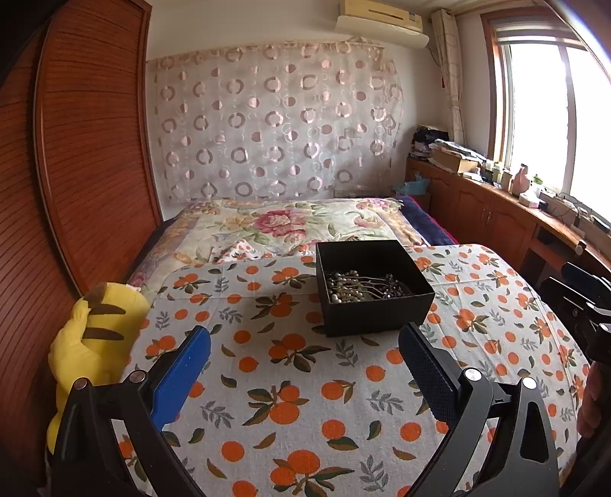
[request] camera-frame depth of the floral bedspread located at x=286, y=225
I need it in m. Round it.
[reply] 1.16
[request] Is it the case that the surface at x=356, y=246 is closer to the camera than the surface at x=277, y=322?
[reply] no
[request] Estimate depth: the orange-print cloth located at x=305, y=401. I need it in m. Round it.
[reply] 0.20
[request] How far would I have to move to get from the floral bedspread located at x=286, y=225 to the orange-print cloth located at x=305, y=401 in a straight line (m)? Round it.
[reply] 1.01
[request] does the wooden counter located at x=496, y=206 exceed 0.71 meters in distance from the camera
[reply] yes
